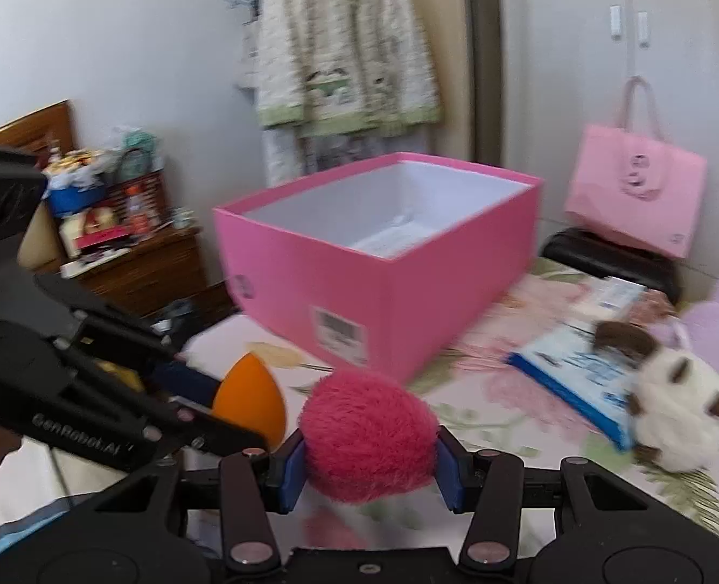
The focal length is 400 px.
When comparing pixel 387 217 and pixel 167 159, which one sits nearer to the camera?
pixel 387 217

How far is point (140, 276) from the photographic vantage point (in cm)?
111.6

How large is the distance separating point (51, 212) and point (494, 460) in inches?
56.44

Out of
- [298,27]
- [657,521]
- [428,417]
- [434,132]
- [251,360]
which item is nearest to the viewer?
[657,521]

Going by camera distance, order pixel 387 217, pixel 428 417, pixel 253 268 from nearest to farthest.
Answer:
1. pixel 428 417
2. pixel 253 268
3. pixel 387 217

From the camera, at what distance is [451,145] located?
128.7 cm

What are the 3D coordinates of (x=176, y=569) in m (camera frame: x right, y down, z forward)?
(-0.028, 0.040, 0.045)

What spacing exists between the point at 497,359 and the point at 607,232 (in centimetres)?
70.6

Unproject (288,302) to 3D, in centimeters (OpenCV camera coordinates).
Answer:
(-5.6, 0.8, 31.7)

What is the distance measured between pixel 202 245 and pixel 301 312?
1.436m

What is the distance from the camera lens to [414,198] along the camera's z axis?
1.775 feet

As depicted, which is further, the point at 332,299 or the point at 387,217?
the point at 387,217

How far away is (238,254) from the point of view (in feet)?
1.134

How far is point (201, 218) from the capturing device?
1555 millimetres

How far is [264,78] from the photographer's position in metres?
0.943

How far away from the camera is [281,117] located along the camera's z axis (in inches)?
37.99

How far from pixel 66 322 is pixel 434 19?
1.362 metres

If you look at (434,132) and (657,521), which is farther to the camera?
(434,132)

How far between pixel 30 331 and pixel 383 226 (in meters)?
0.469

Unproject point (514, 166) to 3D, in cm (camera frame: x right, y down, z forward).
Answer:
(43.6, -37.0, 105.5)

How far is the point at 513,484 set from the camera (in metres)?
0.076

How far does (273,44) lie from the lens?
90.1cm

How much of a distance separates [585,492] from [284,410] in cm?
16.1
